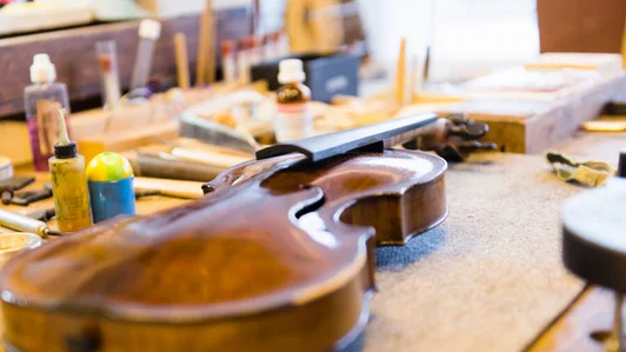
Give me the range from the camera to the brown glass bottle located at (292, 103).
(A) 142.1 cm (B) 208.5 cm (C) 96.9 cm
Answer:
A
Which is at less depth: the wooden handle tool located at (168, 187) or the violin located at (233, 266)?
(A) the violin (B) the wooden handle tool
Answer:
A
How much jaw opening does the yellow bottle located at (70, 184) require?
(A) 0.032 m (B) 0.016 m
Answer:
A
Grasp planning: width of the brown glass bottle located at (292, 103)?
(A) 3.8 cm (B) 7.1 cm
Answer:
A
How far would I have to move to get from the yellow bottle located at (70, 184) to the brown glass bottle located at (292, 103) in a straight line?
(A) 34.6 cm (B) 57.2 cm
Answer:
A
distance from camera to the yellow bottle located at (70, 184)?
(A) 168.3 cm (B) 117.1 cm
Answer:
B
